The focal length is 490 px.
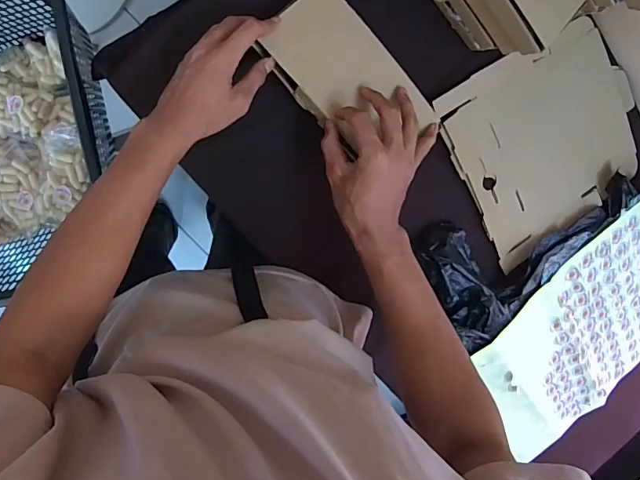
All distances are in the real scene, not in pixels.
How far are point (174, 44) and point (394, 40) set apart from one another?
0.235m

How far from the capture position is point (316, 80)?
473mm

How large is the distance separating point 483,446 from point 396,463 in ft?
0.583

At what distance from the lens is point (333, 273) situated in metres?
0.564

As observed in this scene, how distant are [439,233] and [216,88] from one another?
324mm

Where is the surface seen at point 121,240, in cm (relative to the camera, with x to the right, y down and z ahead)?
(-16.0, 0.2, 36.8)

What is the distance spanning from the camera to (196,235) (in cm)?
130.1

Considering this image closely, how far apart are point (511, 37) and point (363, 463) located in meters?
0.396

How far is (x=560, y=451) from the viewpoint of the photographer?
0.936 m

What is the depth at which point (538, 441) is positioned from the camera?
743mm

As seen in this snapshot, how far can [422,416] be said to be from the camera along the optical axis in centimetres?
41.1

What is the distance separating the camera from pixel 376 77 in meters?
0.486

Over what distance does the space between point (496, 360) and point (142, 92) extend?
569 millimetres

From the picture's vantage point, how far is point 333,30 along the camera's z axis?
1.522 ft

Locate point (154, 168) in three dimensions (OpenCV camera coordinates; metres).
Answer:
(-0.138, -0.059, 0.385)

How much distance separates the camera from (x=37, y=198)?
2.143 ft

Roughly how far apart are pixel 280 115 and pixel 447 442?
38.2cm

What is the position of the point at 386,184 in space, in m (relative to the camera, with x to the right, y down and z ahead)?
(0.062, -0.051, 0.442)
